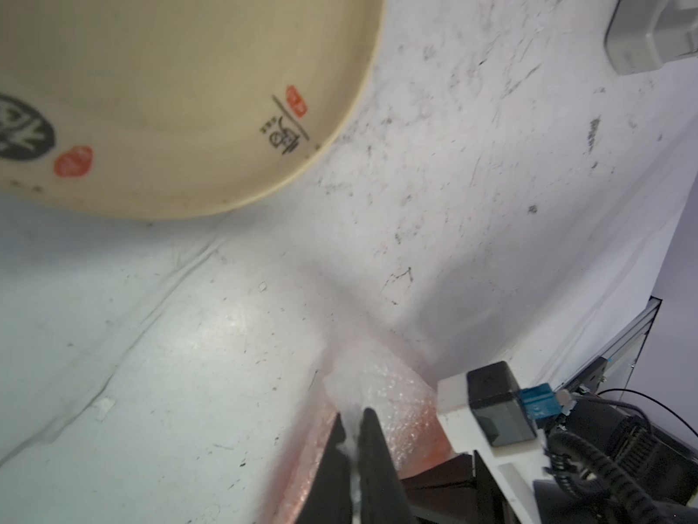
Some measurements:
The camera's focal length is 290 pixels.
<question>How far apart are the cream plate @ x=150, y=103 and the surface at x=375, y=129 in real space, point to point? Use cm.</question>
<answer>8.5</answer>
<question>Camera distance of the cream plate @ x=150, y=103? Use cm.</question>
<answer>8.7</answer>
<question>Going by depth from the camera, is the surface at x=93, y=176 the nearer one relative to the surface at x=617, y=310? Reply YES or NO.</question>
<answer>YES</answer>
<question>What distance separates the surface at x=133, y=66 from the camera? Use cm.</question>
<answer>8.3</answer>
